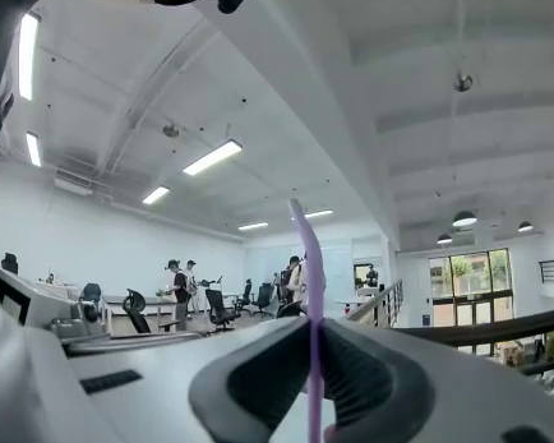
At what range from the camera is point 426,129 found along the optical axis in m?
2.544

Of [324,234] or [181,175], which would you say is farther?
[324,234]

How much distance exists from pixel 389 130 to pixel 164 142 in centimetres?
420.4

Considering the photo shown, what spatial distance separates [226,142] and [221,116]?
0.950m

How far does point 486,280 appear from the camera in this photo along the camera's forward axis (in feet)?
13.426

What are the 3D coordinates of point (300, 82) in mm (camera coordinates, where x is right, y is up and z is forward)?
(88, 690, 838)

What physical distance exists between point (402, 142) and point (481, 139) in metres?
1.713

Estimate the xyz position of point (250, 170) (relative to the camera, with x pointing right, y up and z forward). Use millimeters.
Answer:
(-625, 1180, 4494)

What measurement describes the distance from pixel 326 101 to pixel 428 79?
2.282 meters

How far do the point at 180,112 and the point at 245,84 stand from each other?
1.189m

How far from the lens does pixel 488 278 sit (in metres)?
4.071

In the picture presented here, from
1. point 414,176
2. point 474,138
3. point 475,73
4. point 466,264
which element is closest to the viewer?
point 475,73

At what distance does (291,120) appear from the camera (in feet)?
9.763

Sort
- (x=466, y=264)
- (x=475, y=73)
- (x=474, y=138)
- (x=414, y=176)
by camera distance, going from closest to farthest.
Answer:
(x=475, y=73) → (x=474, y=138) → (x=414, y=176) → (x=466, y=264)

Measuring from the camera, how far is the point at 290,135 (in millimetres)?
3345

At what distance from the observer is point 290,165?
13.937ft

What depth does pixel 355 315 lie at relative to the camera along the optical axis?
1180mm

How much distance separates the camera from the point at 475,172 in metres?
3.141

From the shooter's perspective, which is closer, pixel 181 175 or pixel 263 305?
pixel 181 175

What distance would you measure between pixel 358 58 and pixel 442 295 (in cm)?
741.3

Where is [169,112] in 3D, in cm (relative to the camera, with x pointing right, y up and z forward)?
(-178.5, 170.2, 279.6)

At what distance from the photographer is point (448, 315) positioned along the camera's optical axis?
4781 millimetres
